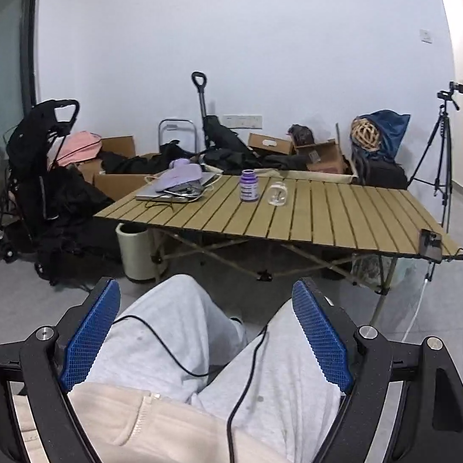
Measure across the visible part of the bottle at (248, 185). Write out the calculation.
True size: about 10.8 cm
Endpoints: (247, 169), (250, 201)
Apparent size = sqrt((250 - 247)^2 + (201 - 169)^2) = 32 px
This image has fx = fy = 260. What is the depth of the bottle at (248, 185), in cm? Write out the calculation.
Distance from the camera = focal length * true size / apparent size = 260 * 10.8 / 32 = 87.8 cm
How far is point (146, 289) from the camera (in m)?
1.214
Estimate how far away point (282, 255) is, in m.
0.846
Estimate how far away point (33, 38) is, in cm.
143.7
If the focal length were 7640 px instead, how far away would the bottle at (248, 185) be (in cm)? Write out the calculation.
Distance from the camera = focal length * true size / apparent size = 7640 * 10.8 / 32 = 2578.5 cm
